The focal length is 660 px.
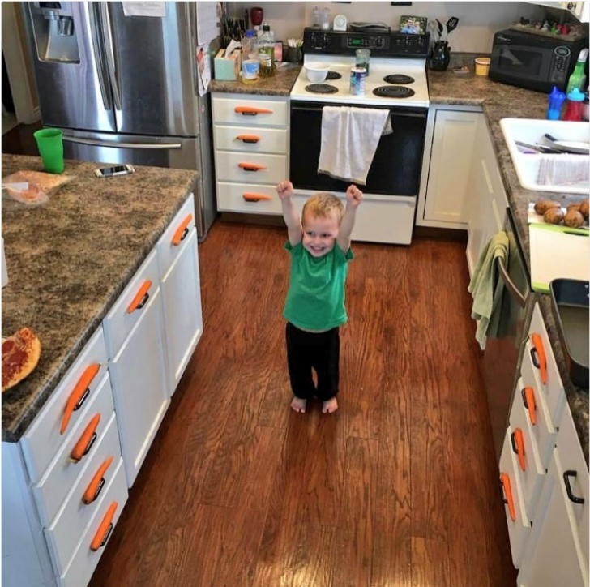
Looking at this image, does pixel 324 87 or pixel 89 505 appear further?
pixel 324 87

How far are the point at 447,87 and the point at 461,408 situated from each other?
5.73ft

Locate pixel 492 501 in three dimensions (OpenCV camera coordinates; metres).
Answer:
(0.66, 0.70, 2.22)

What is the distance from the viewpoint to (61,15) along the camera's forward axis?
3248 mm

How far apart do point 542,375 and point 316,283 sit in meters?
0.78

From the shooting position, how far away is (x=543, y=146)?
283 centimetres

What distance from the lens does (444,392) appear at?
2701 mm

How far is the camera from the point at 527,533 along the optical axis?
5.82ft

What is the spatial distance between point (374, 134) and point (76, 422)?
2269 millimetres

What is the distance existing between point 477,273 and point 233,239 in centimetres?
176

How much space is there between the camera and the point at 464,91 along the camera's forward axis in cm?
341

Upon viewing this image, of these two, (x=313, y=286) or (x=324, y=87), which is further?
(x=324, y=87)

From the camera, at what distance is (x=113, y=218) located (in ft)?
6.89

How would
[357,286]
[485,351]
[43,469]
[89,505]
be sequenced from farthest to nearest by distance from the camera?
[357,286]
[485,351]
[89,505]
[43,469]

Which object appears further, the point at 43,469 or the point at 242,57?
the point at 242,57

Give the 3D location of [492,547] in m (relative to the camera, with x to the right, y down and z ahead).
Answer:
(0.62, 0.79, 2.07)

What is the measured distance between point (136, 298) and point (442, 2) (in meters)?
2.80

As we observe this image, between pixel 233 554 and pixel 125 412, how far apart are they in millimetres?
561

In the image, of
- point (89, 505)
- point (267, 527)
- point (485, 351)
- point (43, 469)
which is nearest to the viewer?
point (43, 469)

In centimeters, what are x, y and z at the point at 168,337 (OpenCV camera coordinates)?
(-44, 16, 233)

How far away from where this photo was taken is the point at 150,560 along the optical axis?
203cm

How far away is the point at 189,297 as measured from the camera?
252 cm

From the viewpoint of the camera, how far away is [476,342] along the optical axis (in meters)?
2.99
